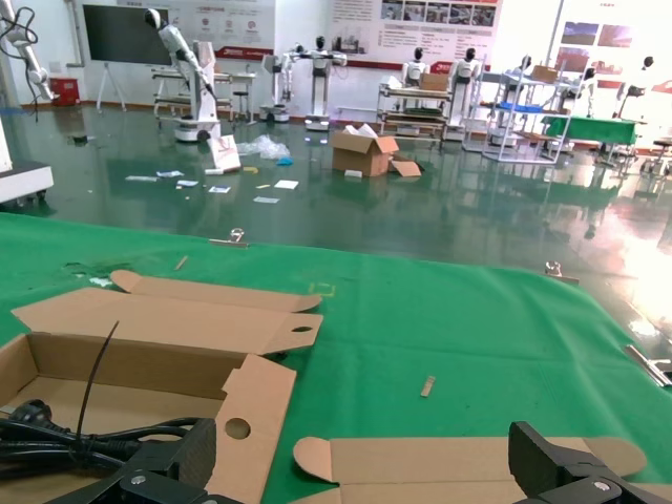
Depth reading at point (164, 86)?
(A) 3.4 m (B) 5.4 m (C) 14.0 m (D) 8.7 m
B
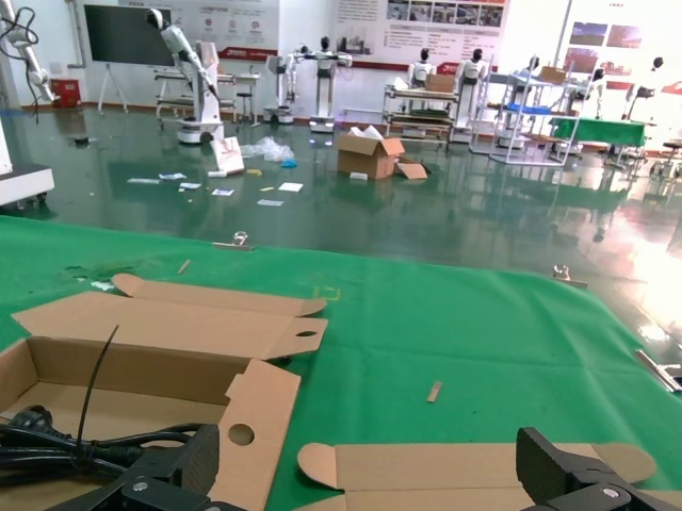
Depth reading at the green cloth at (478, 341)?
(A) 0.5 m (B) 2.1 m (C) 0.8 m (D) 1.3 m
A
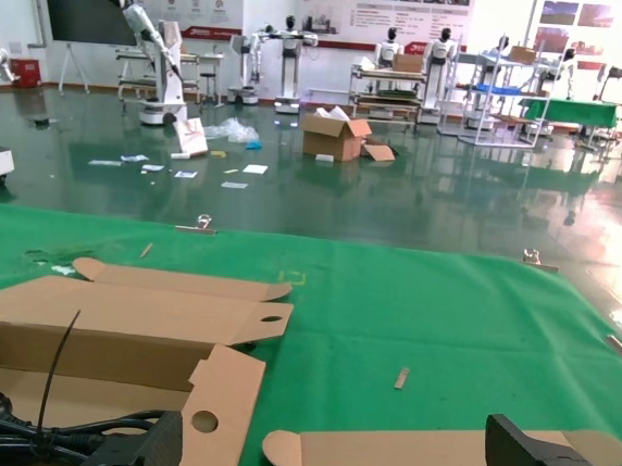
Depth reading at point (406, 106)?
(A) 5.3 m (B) 12.9 m (C) 3.4 m (D) 8.2 m
A
